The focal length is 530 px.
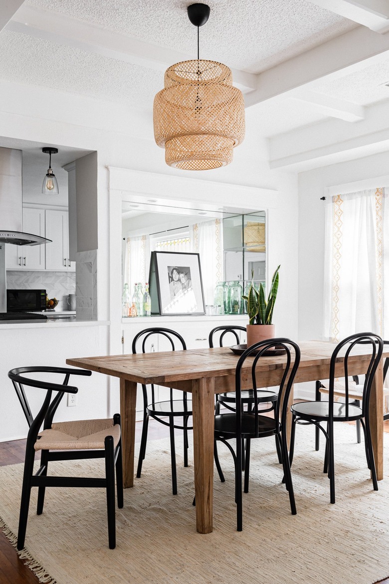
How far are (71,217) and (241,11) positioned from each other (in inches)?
97.0

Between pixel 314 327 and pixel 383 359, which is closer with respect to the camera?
pixel 383 359

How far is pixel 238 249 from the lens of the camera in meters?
5.68

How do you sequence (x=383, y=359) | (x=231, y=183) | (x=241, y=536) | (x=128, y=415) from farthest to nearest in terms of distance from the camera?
(x=231, y=183)
(x=383, y=359)
(x=128, y=415)
(x=241, y=536)

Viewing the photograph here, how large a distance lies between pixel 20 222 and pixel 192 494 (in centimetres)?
269

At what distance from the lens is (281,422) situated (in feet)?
8.47

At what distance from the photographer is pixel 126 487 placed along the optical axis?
2.91 m

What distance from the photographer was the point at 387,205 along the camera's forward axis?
4.70m

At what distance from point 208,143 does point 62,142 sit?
1821mm

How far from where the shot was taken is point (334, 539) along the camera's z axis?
2287 mm

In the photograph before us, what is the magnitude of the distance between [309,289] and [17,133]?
3159 millimetres

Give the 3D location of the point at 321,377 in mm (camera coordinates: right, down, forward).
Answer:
(734, 494, 3035)

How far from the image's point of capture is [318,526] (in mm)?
2414

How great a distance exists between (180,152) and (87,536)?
1911 millimetres

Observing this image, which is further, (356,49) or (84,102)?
(84,102)

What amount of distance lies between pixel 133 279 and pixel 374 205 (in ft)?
12.0

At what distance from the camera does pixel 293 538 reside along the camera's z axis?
7.51 ft

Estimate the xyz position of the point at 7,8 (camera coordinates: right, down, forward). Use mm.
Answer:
(-904, -1371, 2543)

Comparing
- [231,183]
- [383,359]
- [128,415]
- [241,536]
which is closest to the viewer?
[241,536]

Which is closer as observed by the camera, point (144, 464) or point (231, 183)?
point (144, 464)

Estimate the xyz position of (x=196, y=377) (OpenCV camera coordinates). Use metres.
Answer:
(0.01, 0.37, 2.30)

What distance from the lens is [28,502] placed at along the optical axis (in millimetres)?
2203

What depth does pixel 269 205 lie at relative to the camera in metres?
5.35
